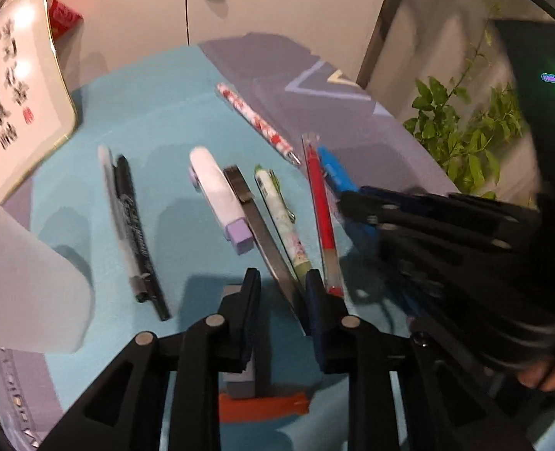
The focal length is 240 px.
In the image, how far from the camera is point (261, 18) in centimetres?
40.0

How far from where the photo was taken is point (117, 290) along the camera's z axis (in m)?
0.124

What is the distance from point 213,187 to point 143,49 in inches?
19.82

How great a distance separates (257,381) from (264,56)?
1.191ft

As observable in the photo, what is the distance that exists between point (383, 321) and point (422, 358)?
8.2 centimetres

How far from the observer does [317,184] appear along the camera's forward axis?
0.169m

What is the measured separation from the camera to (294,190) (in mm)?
171

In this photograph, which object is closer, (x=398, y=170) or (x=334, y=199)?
(x=334, y=199)

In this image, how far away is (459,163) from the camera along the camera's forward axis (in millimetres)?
414

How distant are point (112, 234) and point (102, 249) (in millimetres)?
13

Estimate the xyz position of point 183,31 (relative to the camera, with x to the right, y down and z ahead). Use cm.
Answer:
(-21.8, -42.8, 36.4)

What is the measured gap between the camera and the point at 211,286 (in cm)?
13.4

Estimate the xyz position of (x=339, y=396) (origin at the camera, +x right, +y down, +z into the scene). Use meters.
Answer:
(0.035, 0.100, 0.108)

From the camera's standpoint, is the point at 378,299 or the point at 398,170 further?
the point at 398,170

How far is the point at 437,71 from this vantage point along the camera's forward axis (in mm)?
441

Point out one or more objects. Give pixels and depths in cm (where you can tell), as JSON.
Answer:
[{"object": "blue pen", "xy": [337, 171], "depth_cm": 16.3}, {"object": "red-patterned pen", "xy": [257, 123], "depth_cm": 19.1}, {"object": "grey block", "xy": [243, 381], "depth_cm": 10.1}, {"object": "framed calligraphy plaque", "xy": [18, 95]}, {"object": "red pen", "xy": [323, 219], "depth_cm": 15.6}, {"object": "frosted cup", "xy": [22, 273]}]

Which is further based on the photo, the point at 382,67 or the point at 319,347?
the point at 382,67

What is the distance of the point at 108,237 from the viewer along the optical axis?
0.139 meters
